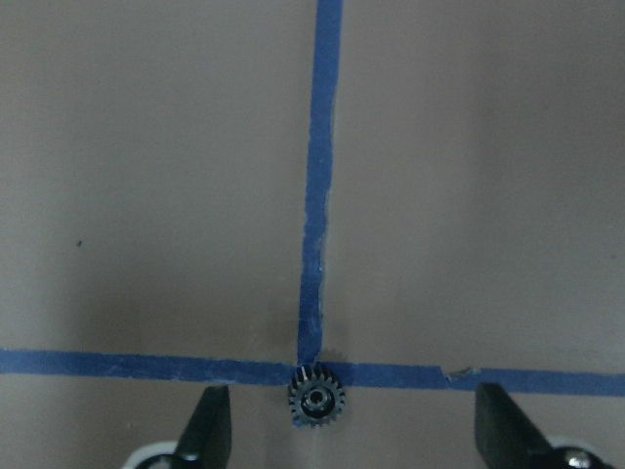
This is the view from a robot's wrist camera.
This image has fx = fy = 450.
Query: Say whether the gear is left of the gripper. True or false?
Result: true
Query: What's the distance from my viewpoint to the gear in mm?
Result: 183 millimeters, roughly.
